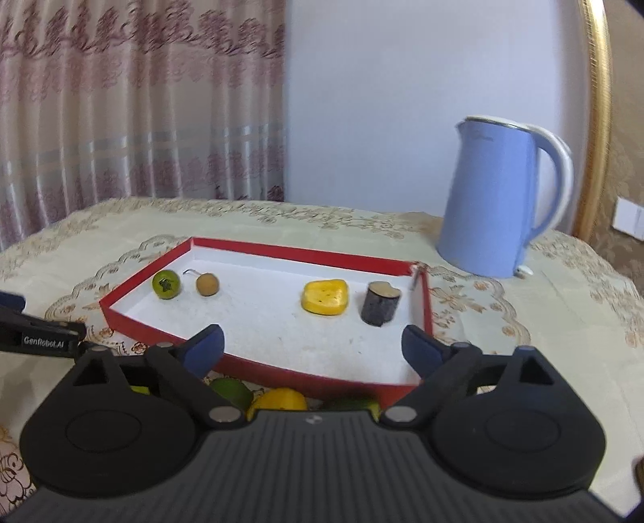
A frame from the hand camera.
> Which of these is closer to the viewer: the red tray at (258, 368) or point (150, 126)?
a: the red tray at (258, 368)
b: point (150, 126)
a
> For this image, determine the depth of point (332, 301).
a: 18.1cm
b: 30.2cm
b
> Any idea how far the red tray at (258, 368) is from point (176, 297)?
a: 78.1cm
b: 47.3cm
c: 17.4cm
d: 28.7cm
c
> Who's farther from the camera here, point (288, 182) or point (384, 180)?
a: point (384, 180)
b: point (288, 182)
b
> Can you tell if point (551, 266) is more than 20cm away from the camera?
a: Yes
b: No
a
